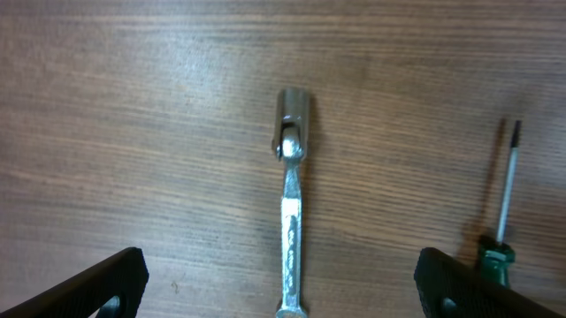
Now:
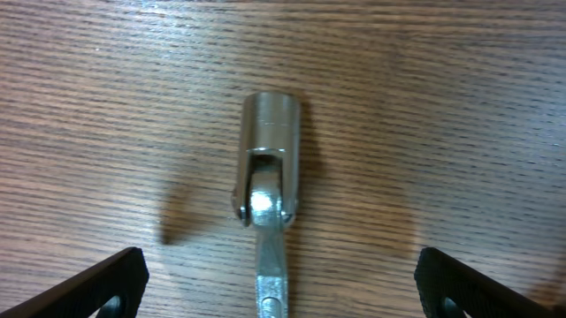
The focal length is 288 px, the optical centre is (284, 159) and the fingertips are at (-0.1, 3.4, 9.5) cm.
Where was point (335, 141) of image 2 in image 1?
[330, 121]
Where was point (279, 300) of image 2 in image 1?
[295, 218]
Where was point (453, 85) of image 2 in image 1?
[399, 87]
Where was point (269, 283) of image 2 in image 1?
[290, 205]
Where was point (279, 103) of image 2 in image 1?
[298, 93]
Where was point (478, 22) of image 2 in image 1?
[409, 52]
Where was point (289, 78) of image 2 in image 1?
[302, 82]
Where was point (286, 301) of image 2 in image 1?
[300, 219]
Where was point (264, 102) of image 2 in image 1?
[289, 92]
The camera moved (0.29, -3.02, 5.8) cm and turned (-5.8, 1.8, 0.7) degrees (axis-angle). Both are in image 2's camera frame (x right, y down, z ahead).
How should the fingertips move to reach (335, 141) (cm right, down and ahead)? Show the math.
Match in image 1: (330, 121)
Lens distortion: small
With the camera's turn undone = (330, 121) rotated by (5.8, -1.8, -0.7) degrees = (321, 91)
Disparity in y = 91 - 141 = -50 px
Pixels from centre = 91 - 159 = -68 px
Depth = (focal length * move down - pixels from centre * move ahead) / disparity = (288 * (-3.02) - (-68) * 5.8) / (-50) = (-869.76 - (-394.4)) / (-50) = -475.36 / (-50) = 9.5 cm
Right of the camera = (x - centre x) * depth / focal length = (335 - 284) * 9.5 / 288 = 1.7 cm
Down from the camera = (y - centre y) * depth / focal length = (141 - 159) * 9.5 / 288 = -0.6 cm
Offset = (right, down, depth) - fingertips = (1.7, -0.6, 9.5) - (-0.1, 3.4, 9.5) = (1.8, -4.0, 0.0) cm
Between the fingers? no
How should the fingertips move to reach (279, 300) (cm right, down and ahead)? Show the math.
Match in image 1: (295, 218)
Lens distortion: small
With the camera's turn undone = (295, 218) rotated by (5.8, -1.8, -0.7) degrees = (286, 188)
Disparity in y = 188 - 300 = -112 px
Pixels from centre = 188 - 159 = 29 px
Depth = (focal length * move down - pixels from centre * move ahead) / disparity = (288 * (-3.02) - 29 * 5.8) / (-112) = (-869.76 - 168.2) / (-112) = -1037.96 / (-112) = 9.3 cm
Right of the camera = (x - centre x) * depth / focal length = (279 - 284) * 9.3 / 288 = -0.2 cm
Down from the camera = (y - centre y) * depth / focal length = (300 - 159) * 9.3 / 288 = 4.6 cm
Offset = (right, down, depth) - fingertips = (-0.2, 4.6, 9.3) - (-0.1, 3.4, 9.5) = (-0.1, 1.2, -0.2) cm
Between the fingers? yes
